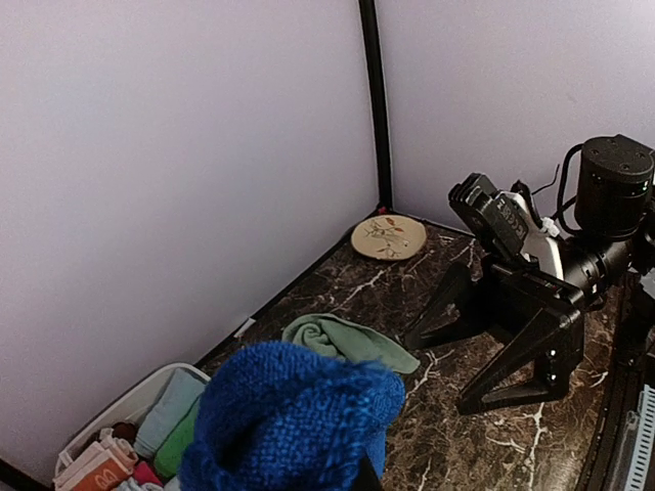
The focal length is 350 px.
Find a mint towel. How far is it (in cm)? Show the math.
Pixel: (338, 338)
Edge pixels: (292, 322), (417, 367)
Apparent size = sqrt((417 - 292)^2 + (367 - 322)^2) = 133 px
Actual size: about 24.6 cm
Distance = focal length * actual size / apparent size = 350 * 24.6 / 133 = 64.7 cm
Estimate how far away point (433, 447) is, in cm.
46.9
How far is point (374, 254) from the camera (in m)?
0.855
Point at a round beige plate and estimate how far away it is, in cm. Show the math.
Pixel: (387, 237)
Edge pixels: (351, 237), (426, 237)
Apparent size = 426 - 351 = 75 px
Actual size: about 19.5 cm
Distance = focal length * actual size / apparent size = 350 * 19.5 / 75 = 91.0 cm
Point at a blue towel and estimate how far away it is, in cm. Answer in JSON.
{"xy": [301, 430], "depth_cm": 7.0}
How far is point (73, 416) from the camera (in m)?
0.490
